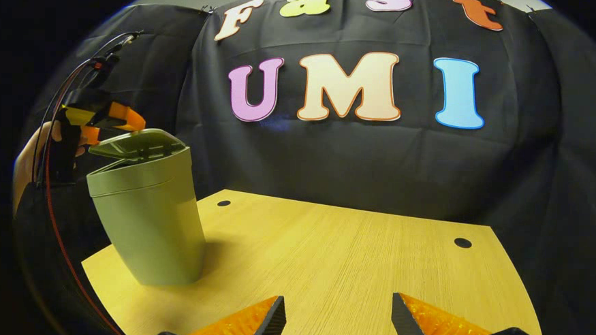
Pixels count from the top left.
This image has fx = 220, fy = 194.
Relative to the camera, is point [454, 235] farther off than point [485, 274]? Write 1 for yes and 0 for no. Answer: 1
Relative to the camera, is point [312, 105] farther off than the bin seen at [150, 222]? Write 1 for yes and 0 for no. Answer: 1
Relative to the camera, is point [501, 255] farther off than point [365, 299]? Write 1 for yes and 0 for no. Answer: 1
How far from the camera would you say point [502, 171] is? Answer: 51.5 cm or so.
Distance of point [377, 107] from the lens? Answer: It's roughly 68.4 cm from the lens.
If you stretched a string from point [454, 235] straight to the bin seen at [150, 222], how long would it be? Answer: Roughly 76.9 cm.
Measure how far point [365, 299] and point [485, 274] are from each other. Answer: Somewhere around 31.1 cm.
